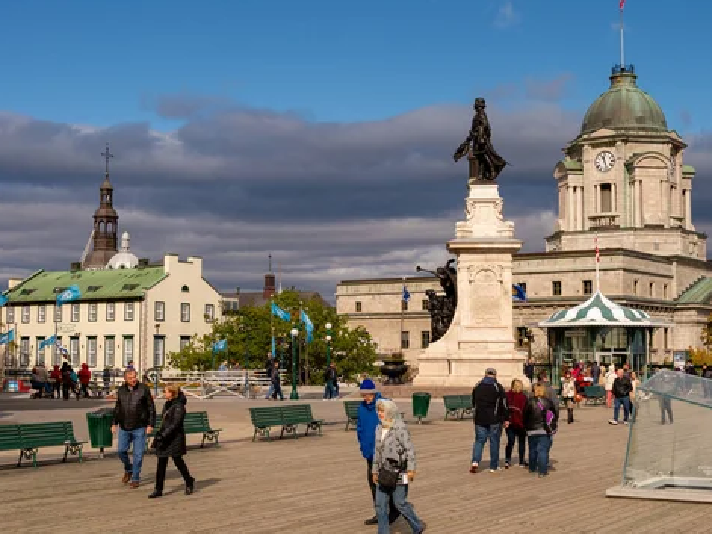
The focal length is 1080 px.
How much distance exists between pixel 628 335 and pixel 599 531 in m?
40.7

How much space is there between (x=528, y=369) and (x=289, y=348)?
31256 mm

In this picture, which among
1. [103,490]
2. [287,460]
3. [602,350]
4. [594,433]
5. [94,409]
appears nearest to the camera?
[103,490]

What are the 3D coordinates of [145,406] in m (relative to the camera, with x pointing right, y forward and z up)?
(-3.32, 17.10, -2.20)

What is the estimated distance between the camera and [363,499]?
15.4 metres

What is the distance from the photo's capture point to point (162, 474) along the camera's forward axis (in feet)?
51.6

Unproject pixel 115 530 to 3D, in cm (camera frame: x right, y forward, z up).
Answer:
(-287, 1295, -314)

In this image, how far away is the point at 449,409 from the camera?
32.0 metres

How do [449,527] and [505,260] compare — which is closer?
[449,527]

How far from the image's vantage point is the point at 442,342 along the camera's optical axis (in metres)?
42.8

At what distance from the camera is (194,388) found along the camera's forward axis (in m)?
53.8

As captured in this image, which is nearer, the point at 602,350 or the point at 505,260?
the point at 505,260

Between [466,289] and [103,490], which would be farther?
[466,289]

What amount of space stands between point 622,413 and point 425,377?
11.1 meters

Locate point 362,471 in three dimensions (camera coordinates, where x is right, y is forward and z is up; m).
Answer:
(0.11, 18.91, -3.59)

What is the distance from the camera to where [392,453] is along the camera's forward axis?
39.5ft

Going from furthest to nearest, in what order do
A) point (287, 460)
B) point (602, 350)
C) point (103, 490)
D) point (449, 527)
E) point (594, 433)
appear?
point (602, 350) > point (594, 433) > point (287, 460) > point (103, 490) > point (449, 527)

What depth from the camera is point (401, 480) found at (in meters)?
12.1

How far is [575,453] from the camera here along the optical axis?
72.9 ft

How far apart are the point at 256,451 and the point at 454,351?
20.5 metres

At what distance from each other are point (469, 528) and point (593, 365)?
1564 inches

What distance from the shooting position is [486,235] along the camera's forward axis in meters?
42.2

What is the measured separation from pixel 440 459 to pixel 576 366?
98.3 feet
